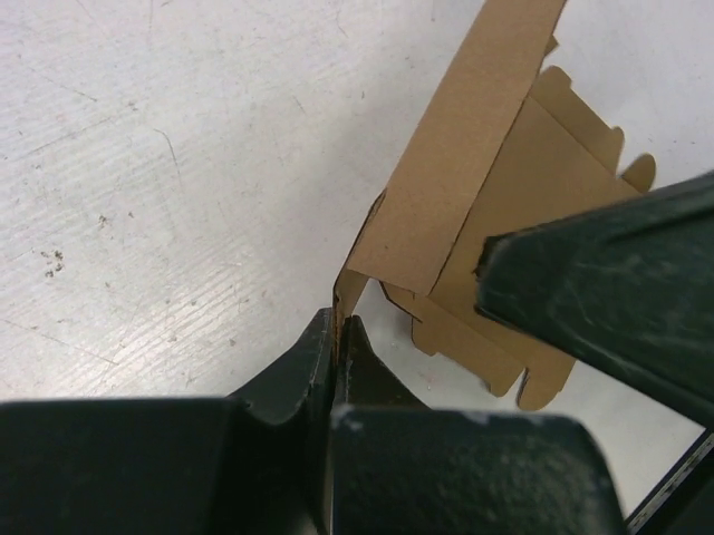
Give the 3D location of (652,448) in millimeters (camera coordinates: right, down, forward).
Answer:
(165, 98, 240)

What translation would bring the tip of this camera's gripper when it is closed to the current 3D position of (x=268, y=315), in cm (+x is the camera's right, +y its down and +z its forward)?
(-3.5, 0.3, 5.4)

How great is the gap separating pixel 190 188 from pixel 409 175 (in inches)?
5.05

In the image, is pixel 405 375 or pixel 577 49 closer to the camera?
pixel 405 375

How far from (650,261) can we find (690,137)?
285 mm

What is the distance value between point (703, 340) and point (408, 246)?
0.205ft

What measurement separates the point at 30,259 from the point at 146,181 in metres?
0.06

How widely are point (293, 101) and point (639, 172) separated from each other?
208 millimetres

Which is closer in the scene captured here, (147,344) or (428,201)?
(428,201)

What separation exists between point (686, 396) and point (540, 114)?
7.02 inches

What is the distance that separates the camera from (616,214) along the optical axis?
8.1 cm

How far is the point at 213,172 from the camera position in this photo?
21.0 cm

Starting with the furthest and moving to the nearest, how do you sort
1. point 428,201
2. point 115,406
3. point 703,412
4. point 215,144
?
point 215,144, point 428,201, point 703,412, point 115,406

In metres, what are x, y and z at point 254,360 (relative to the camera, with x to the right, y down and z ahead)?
(-0.045, 0.040, 0.199)

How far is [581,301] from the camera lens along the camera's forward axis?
0.08 meters

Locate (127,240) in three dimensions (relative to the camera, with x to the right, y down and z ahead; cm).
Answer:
(-10.1, -1.4, 19.5)

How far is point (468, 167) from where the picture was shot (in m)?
0.12

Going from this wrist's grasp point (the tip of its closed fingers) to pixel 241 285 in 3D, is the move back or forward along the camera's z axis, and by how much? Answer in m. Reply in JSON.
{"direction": "forward", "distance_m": 0.054}

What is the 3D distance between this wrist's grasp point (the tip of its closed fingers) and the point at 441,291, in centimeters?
8.0

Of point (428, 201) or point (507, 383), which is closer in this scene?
point (428, 201)

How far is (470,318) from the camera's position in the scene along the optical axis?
0.710ft

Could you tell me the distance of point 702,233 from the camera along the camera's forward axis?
0.08 meters

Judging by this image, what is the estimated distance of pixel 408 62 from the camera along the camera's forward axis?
0.25 meters

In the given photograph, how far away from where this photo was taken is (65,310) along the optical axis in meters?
0.18

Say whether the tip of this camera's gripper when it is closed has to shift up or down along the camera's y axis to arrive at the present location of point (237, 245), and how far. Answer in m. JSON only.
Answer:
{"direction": "up", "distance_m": 0.030}

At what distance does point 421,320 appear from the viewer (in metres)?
0.21

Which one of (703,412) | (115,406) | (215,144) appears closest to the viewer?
(115,406)
